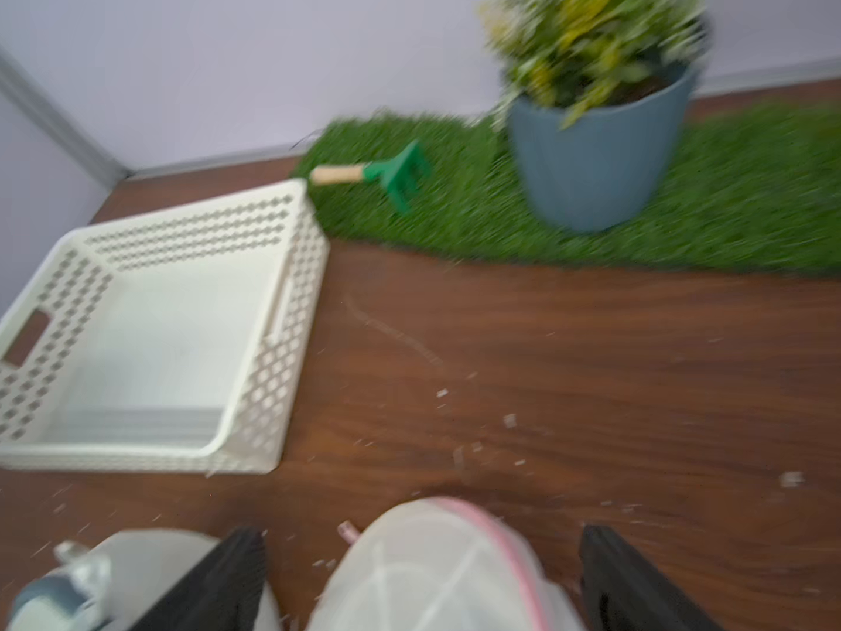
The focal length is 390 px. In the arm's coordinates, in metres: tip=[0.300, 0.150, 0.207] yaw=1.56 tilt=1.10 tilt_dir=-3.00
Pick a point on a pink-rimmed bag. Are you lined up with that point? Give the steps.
Pink-rimmed bag: at (438, 594)
Where the gripper would land if lowered vertically: (489, 592)
Offset right in the image ≈ -0.027 m
Offset up in the image ≈ 0.000 m
Image right, in the arm's axes = (cos(yaw), sin(yaw)) = (cos(1.56), sin(1.56)) = (0.011, 1.000)
Image up, in the arm's axes = (-sin(yaw), cos(yaw)) = (-1.000, 0.011)
Move = offset right × image right + offset up × image up = -0.027 × (0.011, 1.000) + 0.000 × (-1.000, 0.011) = (0.000, -0.027) m
Goal = tip + move = (0.300, 0.150) + (0.000, -0.027) = (0.300, 0.123) m
Length of the move = √(0.000² + (-0.027)²) = 0.027 m
Lined up (within 0.02 m)? 0.027 ≥ 0.02, so no
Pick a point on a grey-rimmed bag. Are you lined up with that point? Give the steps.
Grey-rimmed bag: at (152, 557)
Where the gripper would land if lowered vertically: (489, 592)
Offset right in the image ≈ -0.180 m
Offset up in the image ≈ 0.014 m
Image right, in the arm's axes = (cos(yaw), sin(yaw)) = (cos(1.56), sin(1.56)) = (0.011, 1.000)
Image up, in the arm's axes = (-sin(yaw), cos(yaw)) = (-1.000, 0.011)
Move = offset right × image right + offset up × image up = -0.180 × (0.011, 1.000) + 0.014 × (-1.000, 0.011) = (-0.016, -0.180) m
Goal = tip + move = (0.300, 0.150) + (-0.016, -0.180) = (0.284, -0.030) m
Length of the move = √((-0.016)² + (-0.180)²) = 0.181 m
Lined up (within 0.02 m)? 0.181 ≥ 0.02, so no
